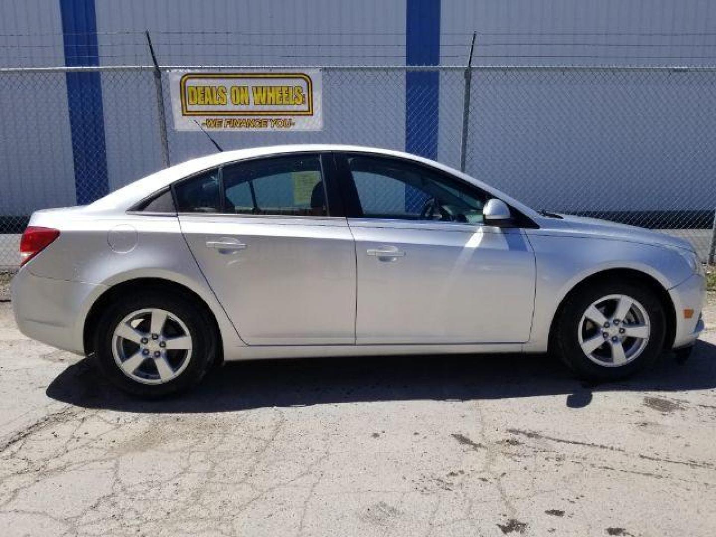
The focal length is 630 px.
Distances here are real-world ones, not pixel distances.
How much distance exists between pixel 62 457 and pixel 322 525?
5.09 feet

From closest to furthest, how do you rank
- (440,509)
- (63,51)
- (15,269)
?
(440,509) → (15,269) → (63,51)

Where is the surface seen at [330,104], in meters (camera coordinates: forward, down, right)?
(11.19, -2.92, -0.48)

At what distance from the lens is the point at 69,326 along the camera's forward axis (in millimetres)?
3857

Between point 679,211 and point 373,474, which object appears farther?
point 679,211

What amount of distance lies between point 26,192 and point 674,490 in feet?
38.2

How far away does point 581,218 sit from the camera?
441 cm

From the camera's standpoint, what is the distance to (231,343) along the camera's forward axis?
156 inches

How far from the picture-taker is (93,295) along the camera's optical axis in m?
3.81

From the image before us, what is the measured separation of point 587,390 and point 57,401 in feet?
11.4

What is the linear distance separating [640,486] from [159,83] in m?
5.86

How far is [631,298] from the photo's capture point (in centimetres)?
416

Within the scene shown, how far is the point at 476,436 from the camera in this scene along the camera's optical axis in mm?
3518

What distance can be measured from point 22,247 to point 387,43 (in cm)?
857

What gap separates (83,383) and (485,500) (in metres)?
2.89

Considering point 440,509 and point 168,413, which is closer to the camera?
point 440,509

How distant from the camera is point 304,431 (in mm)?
3602

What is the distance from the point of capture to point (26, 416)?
151 inches

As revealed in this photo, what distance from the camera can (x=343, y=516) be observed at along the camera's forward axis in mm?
2781

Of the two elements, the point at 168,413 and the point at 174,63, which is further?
the point at 174,63

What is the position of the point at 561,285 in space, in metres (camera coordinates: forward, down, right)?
(4.05, 0.11, 1.31)

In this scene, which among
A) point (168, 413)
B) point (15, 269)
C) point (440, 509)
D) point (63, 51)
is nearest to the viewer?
point (440, 509)

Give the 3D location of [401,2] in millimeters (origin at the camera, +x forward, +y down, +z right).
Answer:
(10977, -4652, 760)
